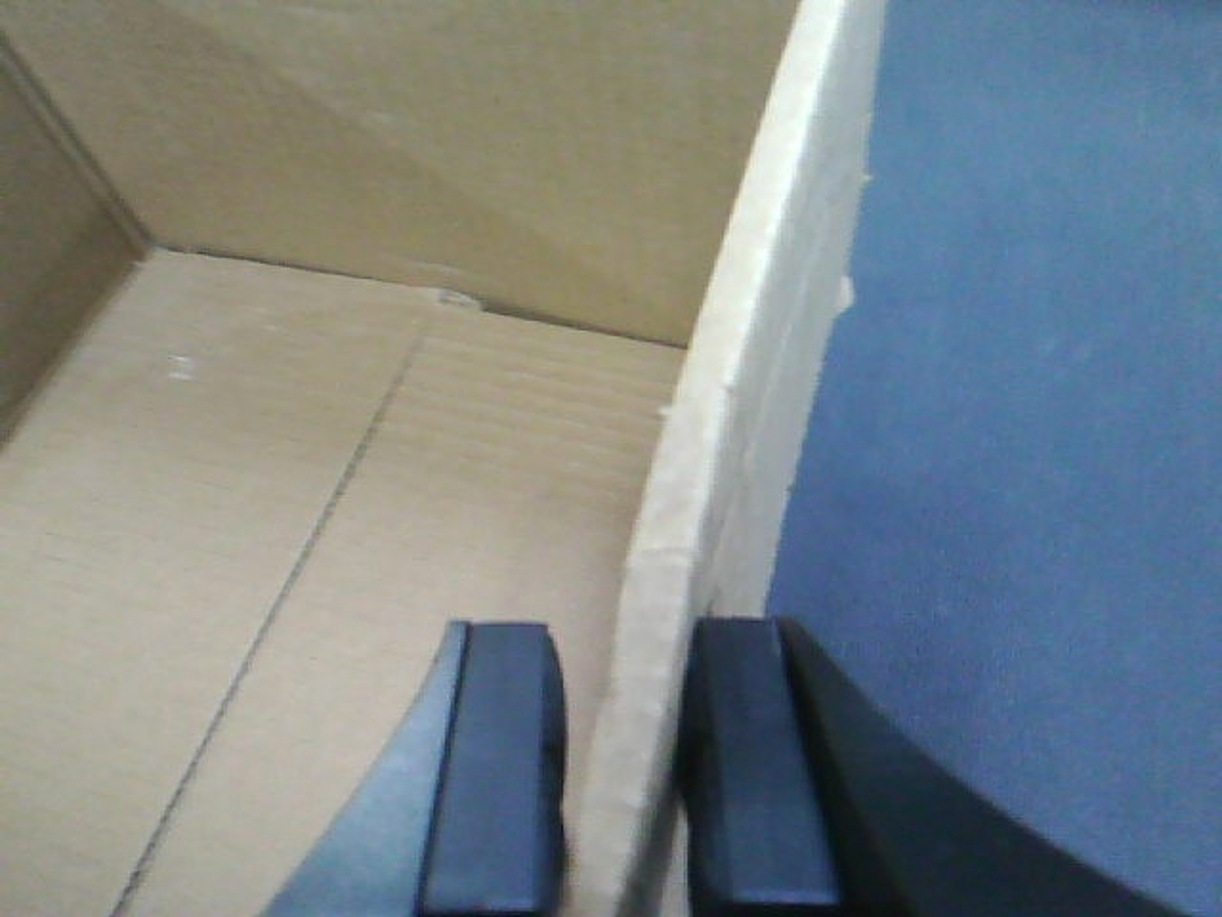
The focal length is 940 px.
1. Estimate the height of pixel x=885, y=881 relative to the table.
Its height is 29 centimetres.
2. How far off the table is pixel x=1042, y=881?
It's 29 centimetres up.
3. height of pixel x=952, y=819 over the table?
Its height is 29 centimetres.
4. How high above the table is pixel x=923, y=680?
Its height is 0 centimetres.
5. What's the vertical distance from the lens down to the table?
It's 36 centimetres up.
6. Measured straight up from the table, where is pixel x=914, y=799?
It's 29 centimetres up.
